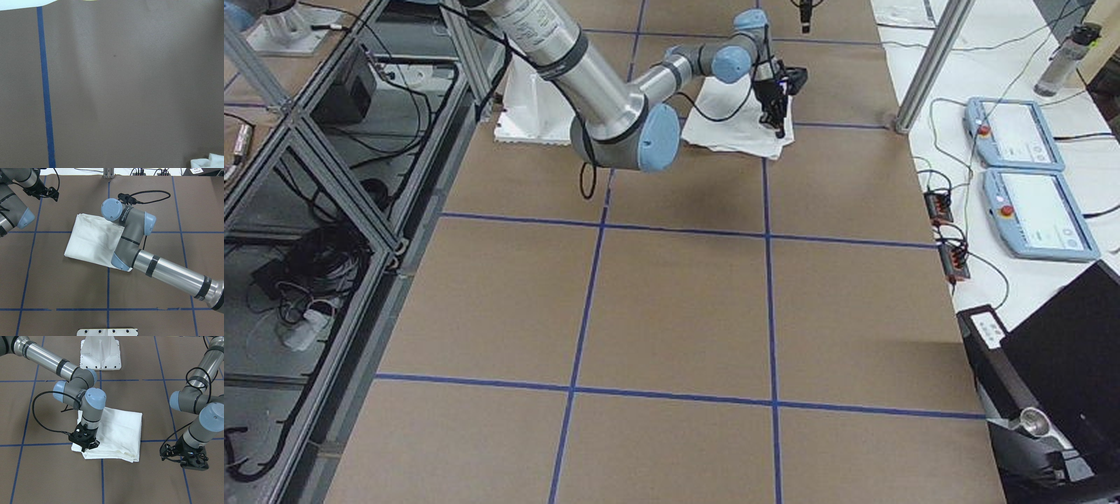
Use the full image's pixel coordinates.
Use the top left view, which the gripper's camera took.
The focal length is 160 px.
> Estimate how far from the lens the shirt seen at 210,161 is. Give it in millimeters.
Roughly 253 millimeters.
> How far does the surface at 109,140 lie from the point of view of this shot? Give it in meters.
Roughly 0.257 meters.
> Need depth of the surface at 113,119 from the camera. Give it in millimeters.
Roughly 264 millimeters.
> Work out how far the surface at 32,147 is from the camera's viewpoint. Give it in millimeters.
Roughly 249 millimeters.
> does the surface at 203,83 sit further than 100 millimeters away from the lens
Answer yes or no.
Yes.
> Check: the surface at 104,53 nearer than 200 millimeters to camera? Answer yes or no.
No.
